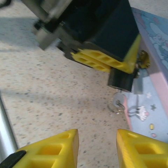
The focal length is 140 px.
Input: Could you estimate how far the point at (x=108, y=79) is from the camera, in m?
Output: ~0.14 metres
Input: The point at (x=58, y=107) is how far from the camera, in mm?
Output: ~209 millimetres
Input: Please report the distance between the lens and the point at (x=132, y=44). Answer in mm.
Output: ~116 millimetres
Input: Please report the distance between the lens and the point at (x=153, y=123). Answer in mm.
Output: ~137 millimetres
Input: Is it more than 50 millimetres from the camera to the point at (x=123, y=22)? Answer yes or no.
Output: yes
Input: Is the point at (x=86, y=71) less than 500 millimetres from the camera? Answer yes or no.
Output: yes
